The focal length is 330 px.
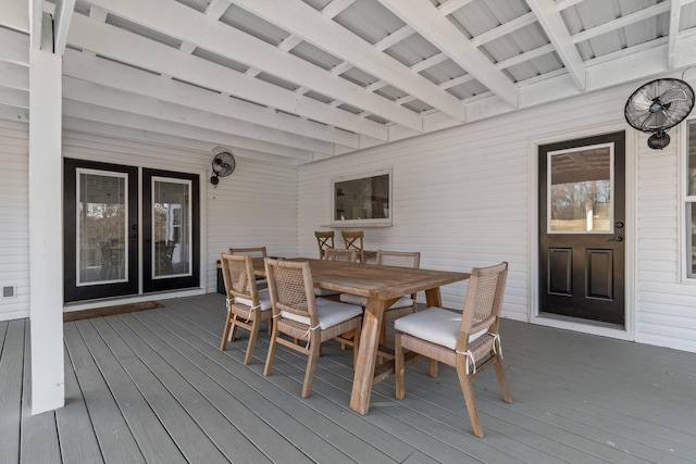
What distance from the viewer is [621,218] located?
10.9ft

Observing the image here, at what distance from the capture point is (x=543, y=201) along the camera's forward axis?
12.5 feet

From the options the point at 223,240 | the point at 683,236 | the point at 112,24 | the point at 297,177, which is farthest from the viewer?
the point at 297,177

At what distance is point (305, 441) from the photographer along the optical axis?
5.65 feet

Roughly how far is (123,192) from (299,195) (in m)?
3.12

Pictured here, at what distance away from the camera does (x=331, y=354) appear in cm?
293

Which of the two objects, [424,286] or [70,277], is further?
[70,277]

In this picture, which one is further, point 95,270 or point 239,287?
point 95,270

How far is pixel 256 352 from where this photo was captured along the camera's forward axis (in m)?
2.96

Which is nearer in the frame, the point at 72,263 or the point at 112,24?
the point at 112,24

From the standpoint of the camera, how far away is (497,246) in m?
4.09

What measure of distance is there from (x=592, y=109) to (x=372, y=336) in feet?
11.1

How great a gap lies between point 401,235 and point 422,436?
3.51 meters

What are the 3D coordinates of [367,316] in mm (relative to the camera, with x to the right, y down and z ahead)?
(119, 531, 2045)

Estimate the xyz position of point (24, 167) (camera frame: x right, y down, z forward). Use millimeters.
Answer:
(-4118, -817, 4160)

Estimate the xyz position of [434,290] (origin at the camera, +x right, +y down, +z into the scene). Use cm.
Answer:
(76, 51, 286)

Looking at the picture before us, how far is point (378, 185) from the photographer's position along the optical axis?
17.7 ft

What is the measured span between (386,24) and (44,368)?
332cm

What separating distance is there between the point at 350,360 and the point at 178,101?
3141mm

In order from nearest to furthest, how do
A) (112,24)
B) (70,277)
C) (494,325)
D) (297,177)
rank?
(494,325)
(112,24)
(70,277)
(297,177)

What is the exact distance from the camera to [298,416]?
1.95m

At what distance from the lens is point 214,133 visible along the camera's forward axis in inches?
192

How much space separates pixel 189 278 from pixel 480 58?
5.20m
